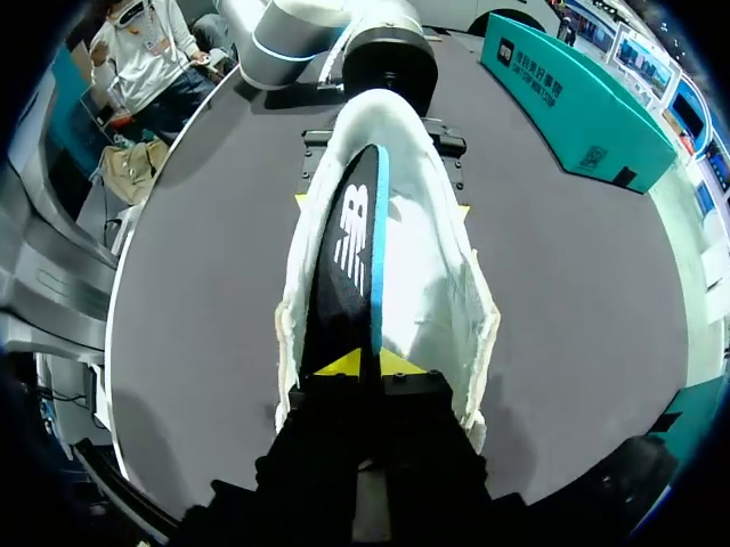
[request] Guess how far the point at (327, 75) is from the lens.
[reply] Approximately 19.1 cm
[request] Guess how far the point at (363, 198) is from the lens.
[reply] Approximately 11.5 cm
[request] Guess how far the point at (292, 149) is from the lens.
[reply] Approximately 25.2 cm
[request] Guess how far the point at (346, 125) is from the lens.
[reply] Approximately 10.4 cm
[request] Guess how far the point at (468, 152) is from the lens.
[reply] Approximately 24.0 cm
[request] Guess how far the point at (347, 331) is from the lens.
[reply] Approximately 11.1 cm
